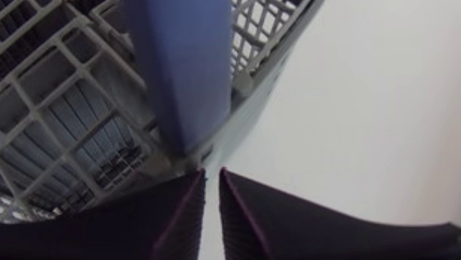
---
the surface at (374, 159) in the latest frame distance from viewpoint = 22.8cm.
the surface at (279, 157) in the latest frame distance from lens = 22.3cm.
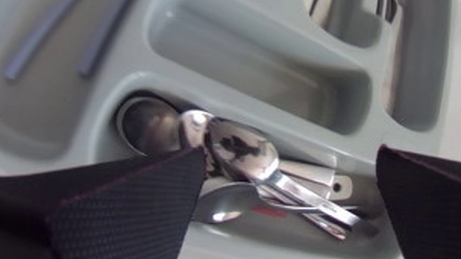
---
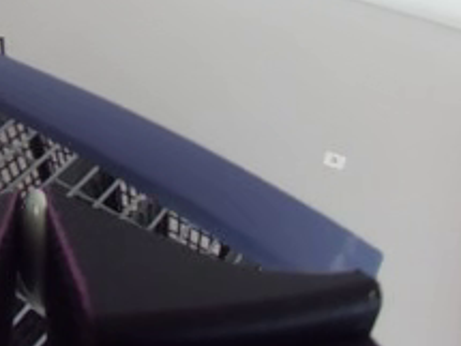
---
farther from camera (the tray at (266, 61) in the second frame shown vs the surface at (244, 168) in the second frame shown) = The tray at (266, 61) in the second frame shown.
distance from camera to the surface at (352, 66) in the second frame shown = 18.0cm.
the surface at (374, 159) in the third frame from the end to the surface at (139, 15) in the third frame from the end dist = 21.0cm.
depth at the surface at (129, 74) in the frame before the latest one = 14.3cm.
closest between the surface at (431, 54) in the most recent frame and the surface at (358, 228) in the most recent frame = The surface at (358, 228) in the most recent frame.
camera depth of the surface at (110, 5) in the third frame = 55.4cm.
